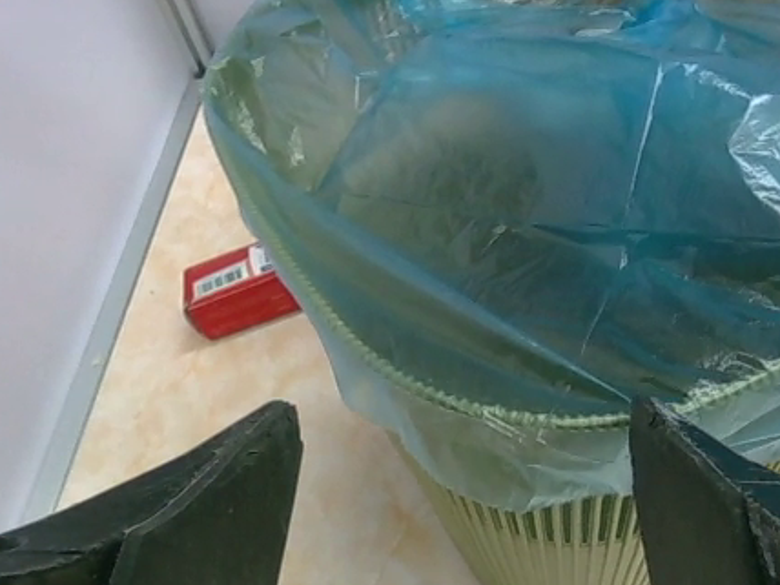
> Select the object closer to the gripper's fingertips: the trash bin @ (558, 560) or the red box @ (234, 292).
trash bin
> Keeping the trash bag @ (558, 174) still, would the gripper need to go left to be in line with it? Reply YES or NO.
NO
> To place the red box @ (234, 292) at the trash bag @ (558, 174), would a person move it down or up in the picture?
up
> Okay, so there's the trash bag @ (558, 174). Is the red box @ (234, 292) closer to the camera than that, or farther?
farther
